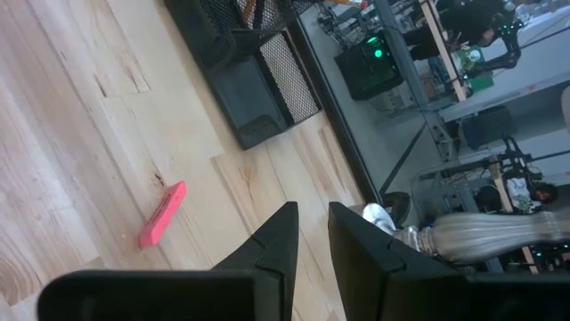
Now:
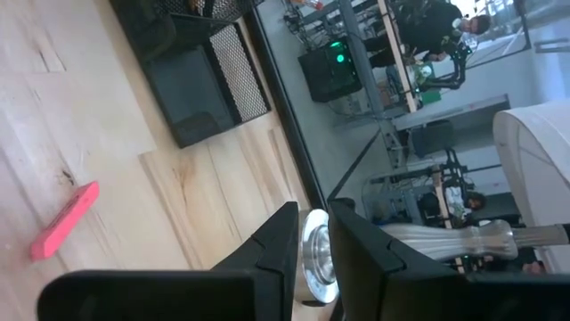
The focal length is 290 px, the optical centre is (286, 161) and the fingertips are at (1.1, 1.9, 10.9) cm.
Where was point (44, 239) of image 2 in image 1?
[149, 230]
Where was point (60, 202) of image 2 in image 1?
[155, 200]
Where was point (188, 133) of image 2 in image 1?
[249, 136]
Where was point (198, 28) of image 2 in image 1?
[250, 40]
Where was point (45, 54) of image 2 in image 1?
[135, 78]
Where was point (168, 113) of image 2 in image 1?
[232, 119]
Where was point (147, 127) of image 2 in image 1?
[215, 132]
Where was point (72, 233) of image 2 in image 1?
[169, 225]
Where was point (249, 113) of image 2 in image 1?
[301, 114]
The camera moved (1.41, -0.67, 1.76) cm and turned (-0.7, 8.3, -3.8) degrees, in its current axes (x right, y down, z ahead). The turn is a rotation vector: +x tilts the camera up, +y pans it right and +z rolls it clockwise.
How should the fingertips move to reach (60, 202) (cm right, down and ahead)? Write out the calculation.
Same point in image 1: (155, 200)
Lens distortion: small, but the parallax is too slight for a reliable depth
Depth ≈ 17.9 cm
Right of the camera ≈ -14.1 cm
Down from the camera ≈ 2.6 cm
Offset = (right, down, depth) − fingertips = (-14.1, 2.6, 17.9) − (1.1, 1.9, 10.9) = (-15.2, 0.7, 7.0) cm
Is that point where the fingertips would close? no
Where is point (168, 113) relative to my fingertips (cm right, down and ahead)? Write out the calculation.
Same point in image 1: (232, 119)
Lens distortion: small
Without the rotation = (232, 119) rotated by (0.7, -8.3, 3.8) degrees = (190, 109)
Shift in x = 190 − 168 = 22 px
Pixels from centre = 190 − 286 = -96 px
Depth = (focal length × move right − pixels from centre × move ahead) ÷ shift = (290 × 1.41 − (-96) × 1.76) ÷ 22 = (408.9 − (-168.96)) ÷ 22 = 577.86 ÷ 22 = 26.3 cm
Right of the camera = (x − centre x) × depth ÷ focal length = (168 − 286) × 26.3 ÷ 290 = -10.7 cm
Down from the camera = (y − centre y) × depth ÷ focal length = (113 − 161) × 26.3 ÷ 290 = -4.4 cm
Offset = (right, down, depth) − fingertips = (-10.7, -4.4, 26.3) − (1.1, 1.9, 10.9) = (-11.8, -6.3, 15.4) cm
Is that point where the fingertips would close? no
